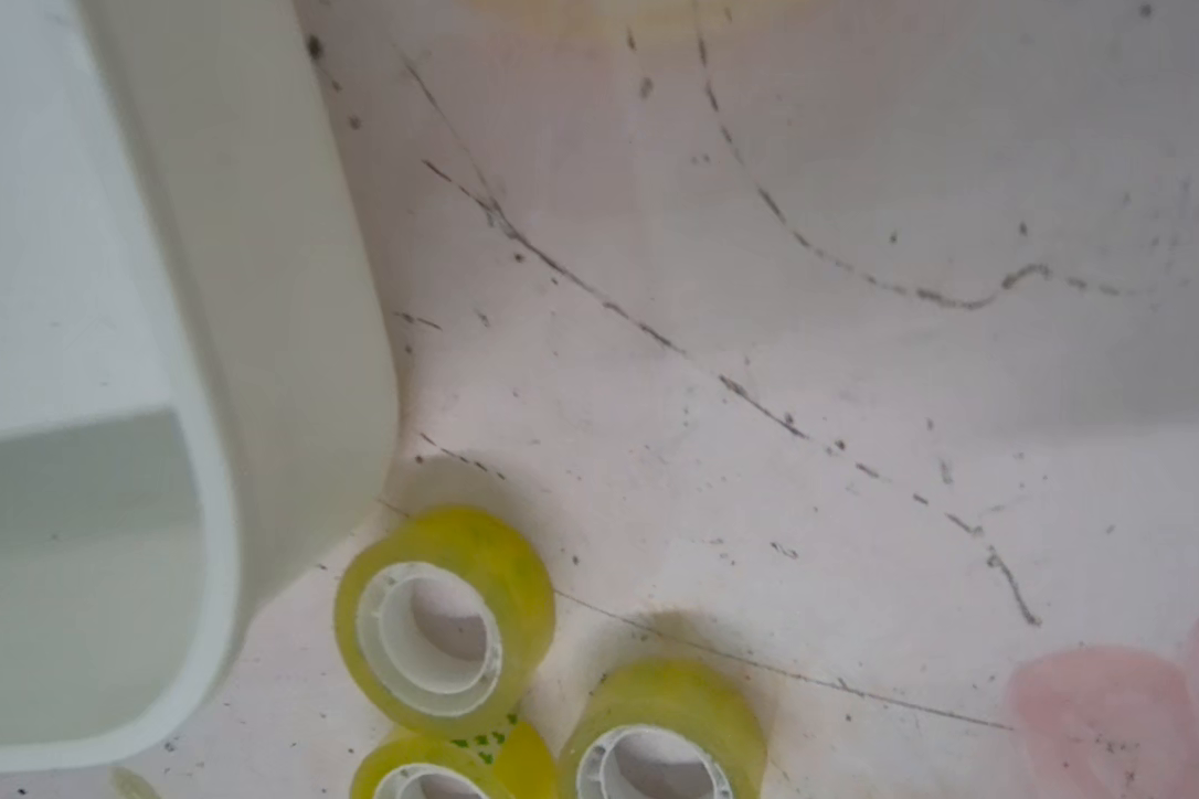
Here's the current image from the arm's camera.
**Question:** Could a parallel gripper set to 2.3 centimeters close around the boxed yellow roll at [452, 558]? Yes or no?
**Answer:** No

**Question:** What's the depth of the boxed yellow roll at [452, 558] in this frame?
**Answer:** 15.7 centimeters

